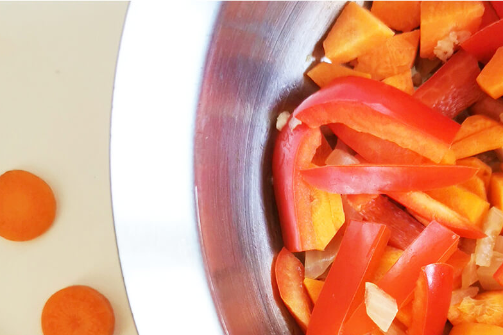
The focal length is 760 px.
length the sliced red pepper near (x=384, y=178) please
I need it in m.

0.054

